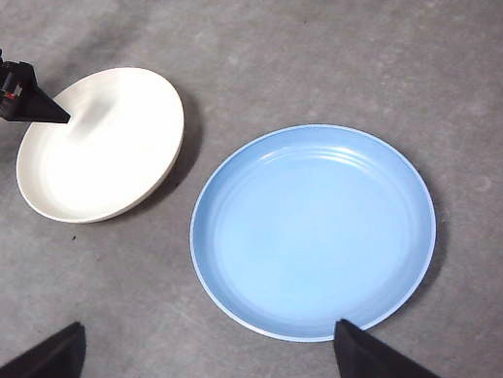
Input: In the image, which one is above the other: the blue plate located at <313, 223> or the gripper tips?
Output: In the image, the blue plate located at <313, 223> is above the gripper tips.
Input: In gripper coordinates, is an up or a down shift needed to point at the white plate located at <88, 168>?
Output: You'd move down.
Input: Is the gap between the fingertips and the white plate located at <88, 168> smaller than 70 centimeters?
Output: yep
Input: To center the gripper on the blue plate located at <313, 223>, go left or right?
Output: I'm going with right.
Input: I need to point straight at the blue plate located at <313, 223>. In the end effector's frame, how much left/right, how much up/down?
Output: The gripper should go 9.1 centimeters to the right and 6.3 centimeters down.
